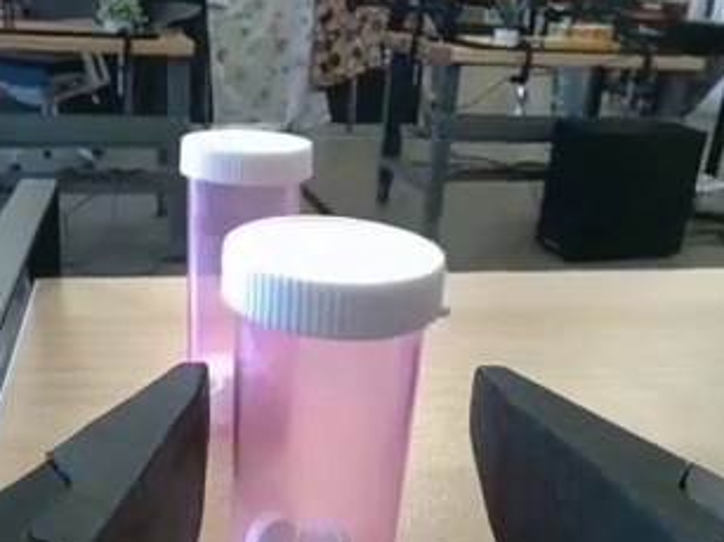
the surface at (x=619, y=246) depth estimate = 11 feet
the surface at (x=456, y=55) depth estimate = 10 feet
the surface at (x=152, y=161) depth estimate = 10 feet
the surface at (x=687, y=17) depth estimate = 12 feet
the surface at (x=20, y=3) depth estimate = 9 feet
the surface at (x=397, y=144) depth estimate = 13 feet
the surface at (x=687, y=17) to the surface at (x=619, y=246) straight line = 4 feet
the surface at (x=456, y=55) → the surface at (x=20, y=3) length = 6 feet
